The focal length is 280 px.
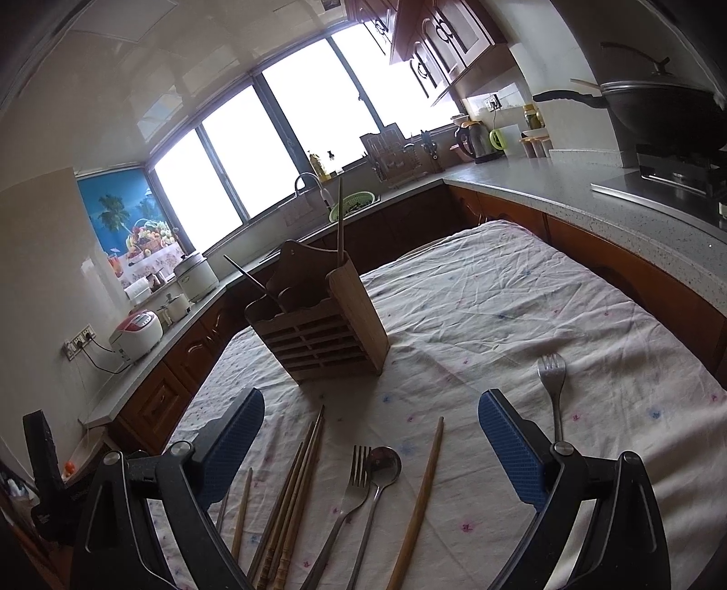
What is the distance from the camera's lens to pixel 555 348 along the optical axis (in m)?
0.236

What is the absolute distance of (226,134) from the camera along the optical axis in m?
1.789

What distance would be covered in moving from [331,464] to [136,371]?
1.194 metres

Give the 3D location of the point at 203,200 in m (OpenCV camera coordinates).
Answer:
(-1.484, -1.000, 2.049)

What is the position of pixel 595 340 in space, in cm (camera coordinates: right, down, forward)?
(22.6, 2.8, 21.2)

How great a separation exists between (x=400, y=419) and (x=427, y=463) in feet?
0.211

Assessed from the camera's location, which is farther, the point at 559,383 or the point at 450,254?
the point at 450,254

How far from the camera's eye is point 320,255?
1.129 feet

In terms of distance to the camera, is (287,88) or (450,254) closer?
(450,254)

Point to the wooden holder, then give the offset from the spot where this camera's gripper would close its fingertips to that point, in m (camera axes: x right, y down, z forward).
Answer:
(321, 325), offset (-0.057, -0.021, 0.191)

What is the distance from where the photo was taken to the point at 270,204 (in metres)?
2.094

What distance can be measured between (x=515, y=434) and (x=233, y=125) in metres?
2.601

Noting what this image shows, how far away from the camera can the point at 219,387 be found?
0.510 metres

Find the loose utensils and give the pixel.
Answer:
[364, 481]

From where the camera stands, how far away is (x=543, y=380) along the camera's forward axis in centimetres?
20.6

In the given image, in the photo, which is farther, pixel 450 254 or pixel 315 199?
pixel 315 199

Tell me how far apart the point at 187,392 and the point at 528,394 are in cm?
134.4

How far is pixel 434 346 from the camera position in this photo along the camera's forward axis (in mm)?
336

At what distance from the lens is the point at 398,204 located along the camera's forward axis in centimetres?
134.9
